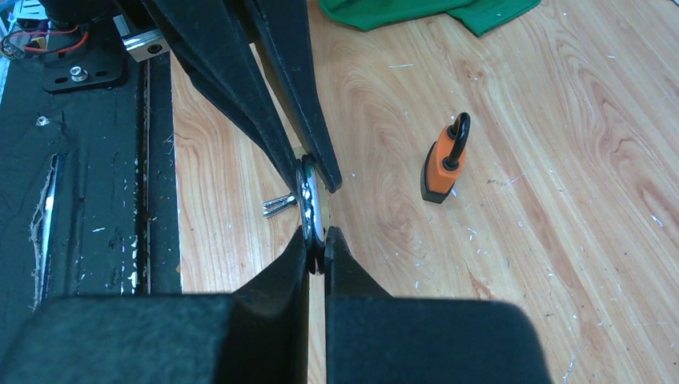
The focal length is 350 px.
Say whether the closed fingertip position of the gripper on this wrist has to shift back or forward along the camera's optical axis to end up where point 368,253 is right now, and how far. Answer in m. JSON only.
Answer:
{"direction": "forward", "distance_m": 0.100}

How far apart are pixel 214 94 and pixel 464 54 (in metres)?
0.27

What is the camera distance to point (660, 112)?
297 millimetres

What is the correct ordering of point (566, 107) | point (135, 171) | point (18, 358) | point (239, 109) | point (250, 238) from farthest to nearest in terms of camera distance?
point (566, 107) → point (135, 171) → point (250, 238) → point (239, 109) → point (18, 358)

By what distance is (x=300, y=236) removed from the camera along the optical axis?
126mm

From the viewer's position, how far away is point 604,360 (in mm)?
219

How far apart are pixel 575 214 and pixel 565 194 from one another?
0.02m

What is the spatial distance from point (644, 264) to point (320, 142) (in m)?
0.26

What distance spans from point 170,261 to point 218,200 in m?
0.06

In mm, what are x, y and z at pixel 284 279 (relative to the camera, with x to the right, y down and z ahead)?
(-13, 23, 87)

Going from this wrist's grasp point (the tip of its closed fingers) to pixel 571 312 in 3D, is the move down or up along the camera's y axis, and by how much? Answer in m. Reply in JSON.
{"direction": "down", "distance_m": 0.063}

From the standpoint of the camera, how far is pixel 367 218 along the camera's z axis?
0.26m

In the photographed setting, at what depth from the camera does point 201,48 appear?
10.3cm

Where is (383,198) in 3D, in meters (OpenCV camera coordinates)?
(0.036, 0.007, 0.267)

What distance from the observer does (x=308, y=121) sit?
0.416 ft

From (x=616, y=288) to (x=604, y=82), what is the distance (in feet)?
0.62

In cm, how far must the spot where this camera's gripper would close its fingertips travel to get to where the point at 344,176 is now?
13.0

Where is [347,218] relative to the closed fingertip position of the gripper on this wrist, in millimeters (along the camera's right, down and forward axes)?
(15, 2, 110)

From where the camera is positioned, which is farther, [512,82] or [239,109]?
[512,82]

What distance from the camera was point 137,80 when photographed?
0.32 m

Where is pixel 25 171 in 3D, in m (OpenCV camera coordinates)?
(-0.250, -0.015, 0.274)

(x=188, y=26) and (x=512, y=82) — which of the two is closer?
(x=188, y=26)

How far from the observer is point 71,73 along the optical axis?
1.014 feet

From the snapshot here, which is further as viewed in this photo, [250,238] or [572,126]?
[572,126]

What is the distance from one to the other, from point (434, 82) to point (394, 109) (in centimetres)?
5.0

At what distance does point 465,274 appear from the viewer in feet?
0.79

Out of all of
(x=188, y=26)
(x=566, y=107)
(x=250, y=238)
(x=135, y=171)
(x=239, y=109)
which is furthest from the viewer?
(x=566, y=107)
